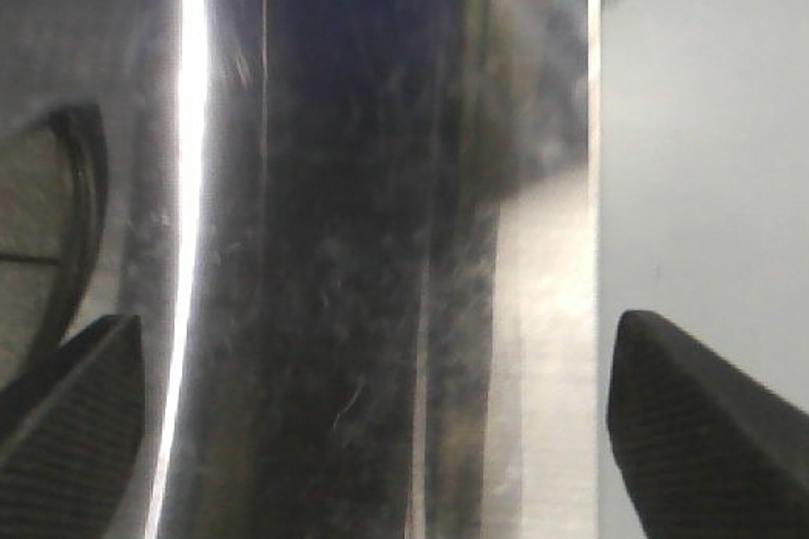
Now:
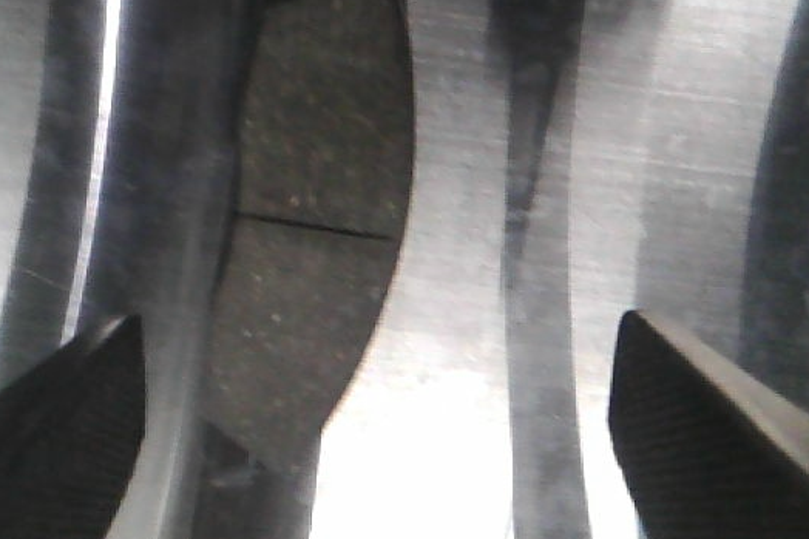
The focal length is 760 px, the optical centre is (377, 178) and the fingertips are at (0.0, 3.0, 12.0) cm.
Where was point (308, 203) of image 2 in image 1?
[10, 242]
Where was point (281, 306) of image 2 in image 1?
out of view
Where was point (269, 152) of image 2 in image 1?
out of view
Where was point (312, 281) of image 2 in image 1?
[9, 288]
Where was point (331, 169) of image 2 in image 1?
[23, 223]
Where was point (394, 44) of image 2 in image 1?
[57, 158]
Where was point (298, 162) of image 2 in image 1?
[6, 221]
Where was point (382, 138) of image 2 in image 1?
[50, 204]
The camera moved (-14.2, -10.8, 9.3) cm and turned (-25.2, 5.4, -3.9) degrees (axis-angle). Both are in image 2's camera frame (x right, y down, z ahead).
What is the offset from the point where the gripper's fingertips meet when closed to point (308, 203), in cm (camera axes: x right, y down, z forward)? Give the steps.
In image 1: (10, 242)
Lens distortion: small
Corrected for the turn = (10, 242) rotated by (25.2, -5.4, 3.9) degrees = (-107, -143)
Shift in x = -107 - 308 = -415 px
Pixels from centre = -107 - 377 = -484 px
Depth = (focal length * move right - pixels from centre * move ahead) / shift = (760 * (-14.2) - (-484) * 9.3) / (-415) = (-10792 - (-4501.2)) / (-415) = -6290.8 / (-415) = 15.2 cm
Right of the camera = (x - centre x) * depth / focal length = (308 - 377) * 15.2 / 760 = -1.4 cm
Down from the camera = (y - centre y) * depth / focal length = (203 - 178) * 15.2 / 760 = 0.5 cm
From the fingertips = (right, down, depth) - fingertips = (-1.4, 0.5, 15.2) - (0.0, 3.0, 12.0) = (-1.4, -2.5, 3.2) cm
Is that point where the fingertips would close? no
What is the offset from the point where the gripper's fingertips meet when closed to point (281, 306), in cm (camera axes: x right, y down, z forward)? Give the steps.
In image 1: out of view, so can't triangulate
Depth by eye ≈ 15.8 cm
Right of the camera = (x - centre x) * depth / focal length = (281 - 377) * 15.8 / 760 = -2.0 cm
Down from the camera = (y - centre y) * depth / focal length = (306 - 178) * 15.8 / 760 = 2.7 cm
From the fingertips = (right, down, depth) - fingertips = (-2.0, 2.7, 15.8) - (0.0, 3.0, 12.0) = (-2.0, -0.3, 3.8) cm
Is that point where the fingertips would close? no
